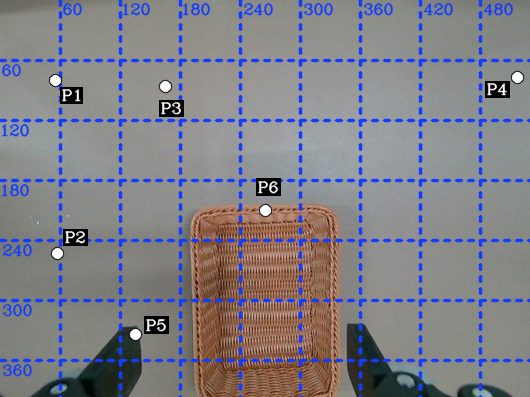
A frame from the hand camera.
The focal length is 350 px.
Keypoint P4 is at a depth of 0.62 m.
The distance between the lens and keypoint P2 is 0.64 m.
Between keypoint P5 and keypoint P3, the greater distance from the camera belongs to keypoint P3.
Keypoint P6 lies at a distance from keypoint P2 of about 0.39 m.
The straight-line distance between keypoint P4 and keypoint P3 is 0.63 m.
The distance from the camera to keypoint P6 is 0.60 m.
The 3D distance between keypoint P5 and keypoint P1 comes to 0.64 m.
